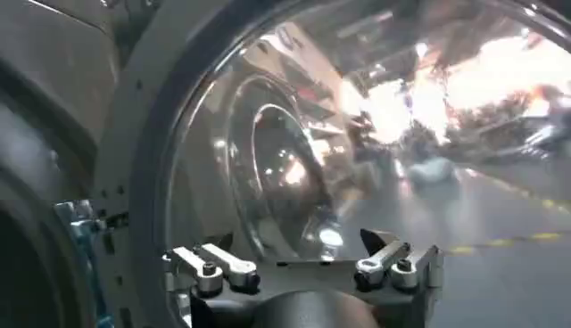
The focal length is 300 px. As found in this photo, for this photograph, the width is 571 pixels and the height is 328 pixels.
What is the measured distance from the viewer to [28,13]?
0.320 m

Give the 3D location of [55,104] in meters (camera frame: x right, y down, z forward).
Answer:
(-0.242, -0.066, 0.307)

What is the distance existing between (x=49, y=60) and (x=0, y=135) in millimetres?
116

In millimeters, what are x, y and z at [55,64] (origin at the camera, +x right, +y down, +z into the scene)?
(-262, -117, 332)

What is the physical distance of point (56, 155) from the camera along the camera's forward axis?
29.0 cm

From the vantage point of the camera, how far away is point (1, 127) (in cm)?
25.8

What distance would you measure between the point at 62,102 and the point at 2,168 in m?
0.093

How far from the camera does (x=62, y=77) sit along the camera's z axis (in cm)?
33.3

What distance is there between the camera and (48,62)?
12.78 inches

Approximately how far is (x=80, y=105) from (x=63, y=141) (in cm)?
5.9

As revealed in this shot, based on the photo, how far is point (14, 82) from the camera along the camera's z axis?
0.900ft

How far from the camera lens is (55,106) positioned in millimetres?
306

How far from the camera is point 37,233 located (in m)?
0.267

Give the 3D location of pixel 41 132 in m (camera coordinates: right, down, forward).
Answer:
(-0.238, -0.035, 0.284)

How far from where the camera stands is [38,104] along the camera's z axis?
29.0 cm
